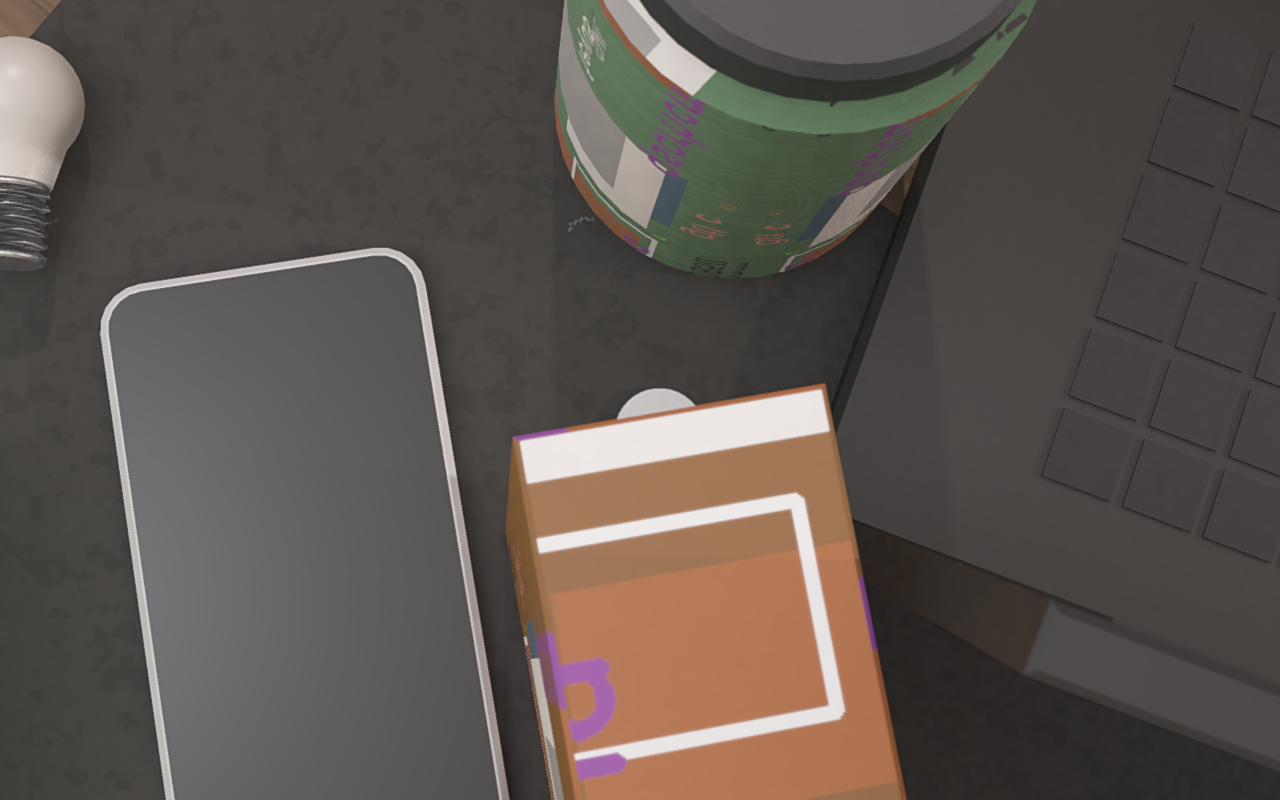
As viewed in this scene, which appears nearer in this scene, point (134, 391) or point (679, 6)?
point (679, 6)

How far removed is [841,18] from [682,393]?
0.482ft

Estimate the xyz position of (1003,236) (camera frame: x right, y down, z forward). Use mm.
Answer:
(81, -36, 416)

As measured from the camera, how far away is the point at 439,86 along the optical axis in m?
0.423

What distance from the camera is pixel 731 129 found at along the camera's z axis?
0.308 metres

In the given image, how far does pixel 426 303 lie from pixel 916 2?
6.21 inches

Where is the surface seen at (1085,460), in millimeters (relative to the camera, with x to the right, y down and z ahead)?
(98, 13, 409)

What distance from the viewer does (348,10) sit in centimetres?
42.4

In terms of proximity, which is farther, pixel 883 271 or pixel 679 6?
pixel 883 271

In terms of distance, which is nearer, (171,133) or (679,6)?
(679,6)

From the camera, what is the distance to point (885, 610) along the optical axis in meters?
0.415

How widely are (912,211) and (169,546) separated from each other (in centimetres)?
17.7

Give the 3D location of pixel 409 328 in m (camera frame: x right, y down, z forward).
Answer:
(-0.050, -0.016, 0.407)

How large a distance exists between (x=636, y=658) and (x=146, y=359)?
205 mm

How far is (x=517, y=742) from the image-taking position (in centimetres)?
40.4

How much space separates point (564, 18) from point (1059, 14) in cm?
12.8

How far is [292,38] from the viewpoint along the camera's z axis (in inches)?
16.62

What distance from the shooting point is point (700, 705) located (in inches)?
9.07

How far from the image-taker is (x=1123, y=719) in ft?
1.362

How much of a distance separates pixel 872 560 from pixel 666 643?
0.233ft

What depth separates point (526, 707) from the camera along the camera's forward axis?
406 millimetres
